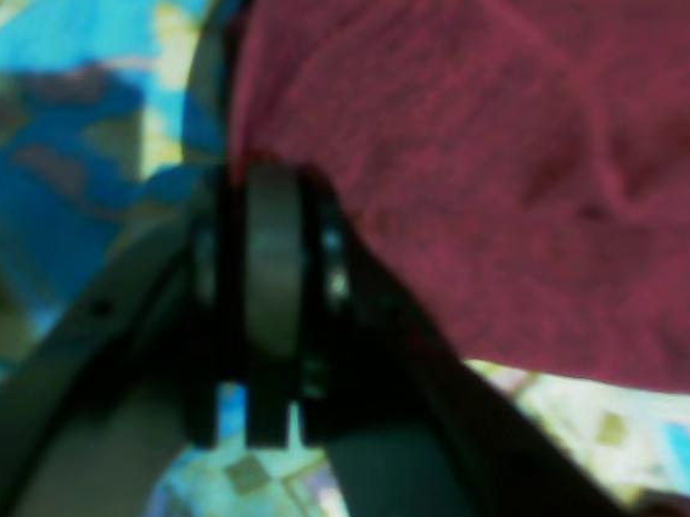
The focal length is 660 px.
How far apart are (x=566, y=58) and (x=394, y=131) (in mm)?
33

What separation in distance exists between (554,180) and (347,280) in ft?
0.17

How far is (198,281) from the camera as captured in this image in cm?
8.8

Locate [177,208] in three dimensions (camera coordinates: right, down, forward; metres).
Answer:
(-0.031, -0.009, 0.119)

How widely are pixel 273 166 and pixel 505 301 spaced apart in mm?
51

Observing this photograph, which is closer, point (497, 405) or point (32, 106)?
point (497, 405)

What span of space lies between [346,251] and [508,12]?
0.05 m

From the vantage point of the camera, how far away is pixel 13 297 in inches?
4.60

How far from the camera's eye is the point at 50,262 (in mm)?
117

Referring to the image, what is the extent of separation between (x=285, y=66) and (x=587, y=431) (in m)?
0.10

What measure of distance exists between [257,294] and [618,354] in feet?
0.26

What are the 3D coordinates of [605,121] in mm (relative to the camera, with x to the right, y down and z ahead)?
(45, -24, 123)

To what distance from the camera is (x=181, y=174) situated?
11.8cm

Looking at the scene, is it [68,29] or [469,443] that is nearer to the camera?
[469,443]

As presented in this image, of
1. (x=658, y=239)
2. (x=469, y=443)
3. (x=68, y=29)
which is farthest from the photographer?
(x=658, y=239)

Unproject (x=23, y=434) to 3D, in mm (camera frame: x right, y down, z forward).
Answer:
(-32, 17, 62)

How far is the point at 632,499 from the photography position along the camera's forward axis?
15.3 centimetres

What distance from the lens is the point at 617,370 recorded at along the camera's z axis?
135mm

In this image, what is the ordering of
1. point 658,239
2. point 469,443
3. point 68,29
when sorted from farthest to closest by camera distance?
point 658,239, point 68,29, point 469,443

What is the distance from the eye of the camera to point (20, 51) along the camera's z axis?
108 mm

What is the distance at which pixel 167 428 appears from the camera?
0.307 ft

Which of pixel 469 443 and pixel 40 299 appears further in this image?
pixel 40 299

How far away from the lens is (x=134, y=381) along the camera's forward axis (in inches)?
3.07
